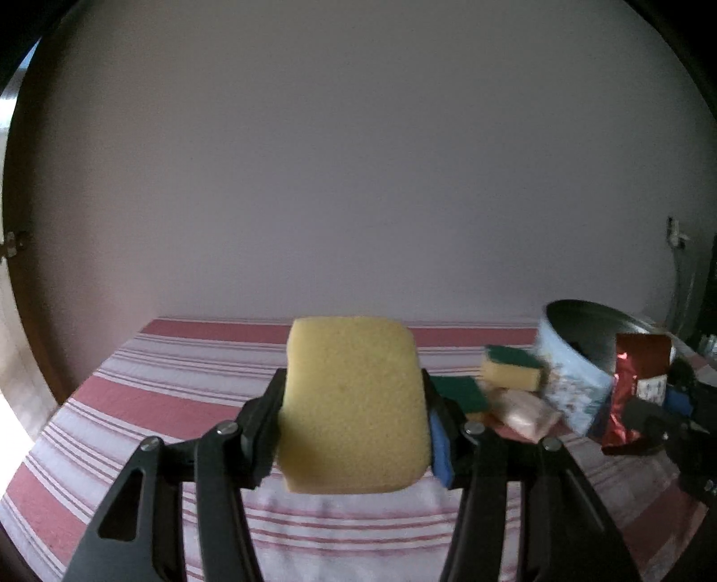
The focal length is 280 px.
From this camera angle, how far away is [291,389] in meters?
0.09

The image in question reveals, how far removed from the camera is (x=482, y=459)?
0.06 meters

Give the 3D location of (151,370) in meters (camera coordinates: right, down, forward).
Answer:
(-0.238, 0.075, 0.261)

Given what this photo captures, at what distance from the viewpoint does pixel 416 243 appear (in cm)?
36.3

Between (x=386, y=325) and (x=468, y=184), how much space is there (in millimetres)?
318

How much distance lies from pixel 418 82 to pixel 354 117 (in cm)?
10.3

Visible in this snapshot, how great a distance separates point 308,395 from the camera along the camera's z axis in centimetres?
8.8

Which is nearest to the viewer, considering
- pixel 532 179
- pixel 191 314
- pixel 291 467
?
pixel 291 467

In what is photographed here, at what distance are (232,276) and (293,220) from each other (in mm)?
120

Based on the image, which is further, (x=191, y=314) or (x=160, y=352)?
(x=191, y=314)

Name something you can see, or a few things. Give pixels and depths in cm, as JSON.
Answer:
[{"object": "round metal tin", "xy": [578, 358], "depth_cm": 18.8}, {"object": "red-and-white striped tablecloth", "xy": [148, 403], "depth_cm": 21.0}, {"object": "yellow sponge", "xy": [354, 430], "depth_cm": 8.2}, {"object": "pink packet", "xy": [524, 412], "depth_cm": 19.4}]

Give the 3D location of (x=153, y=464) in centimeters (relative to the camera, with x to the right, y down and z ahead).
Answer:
(-5.7, 4.5, 5.4)

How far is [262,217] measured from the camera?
343 millimetres

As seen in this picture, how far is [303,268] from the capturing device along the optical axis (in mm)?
373

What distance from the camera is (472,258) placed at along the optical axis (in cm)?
37.1

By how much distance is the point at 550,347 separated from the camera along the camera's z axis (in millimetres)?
232

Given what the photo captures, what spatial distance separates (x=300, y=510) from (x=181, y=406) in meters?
0.15

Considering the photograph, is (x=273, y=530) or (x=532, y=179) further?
(x=532, y=179)
